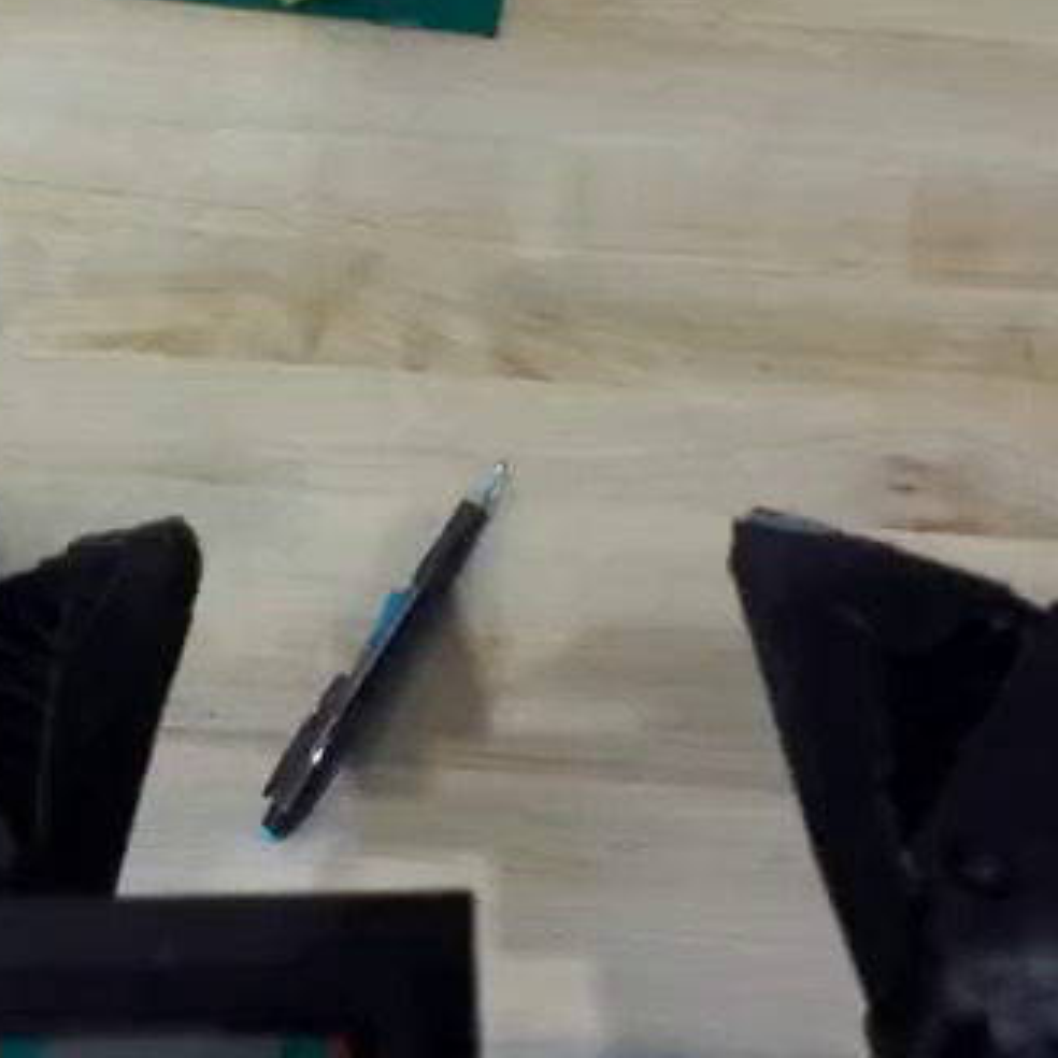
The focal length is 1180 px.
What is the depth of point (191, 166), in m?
0.443
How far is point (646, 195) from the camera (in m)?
0.434
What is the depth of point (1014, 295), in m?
0.421
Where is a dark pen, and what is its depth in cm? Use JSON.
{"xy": [346, 714], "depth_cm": 38.9}
